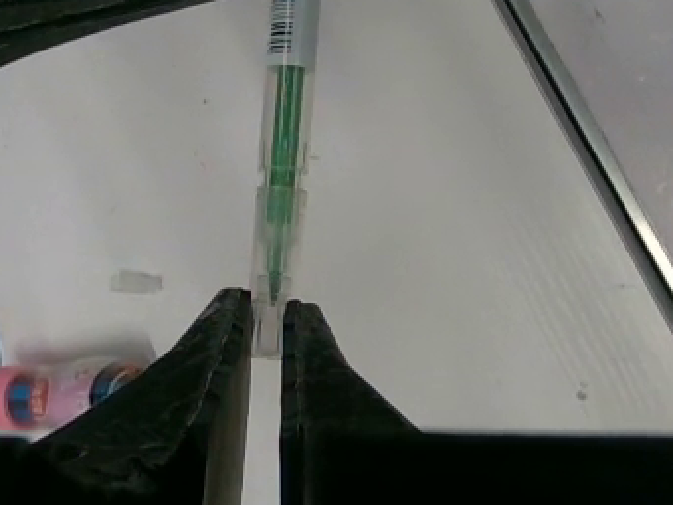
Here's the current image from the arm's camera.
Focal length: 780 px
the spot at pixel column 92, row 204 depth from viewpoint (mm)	453
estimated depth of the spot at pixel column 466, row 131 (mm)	335
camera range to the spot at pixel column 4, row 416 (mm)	471
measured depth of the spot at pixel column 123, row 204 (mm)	441
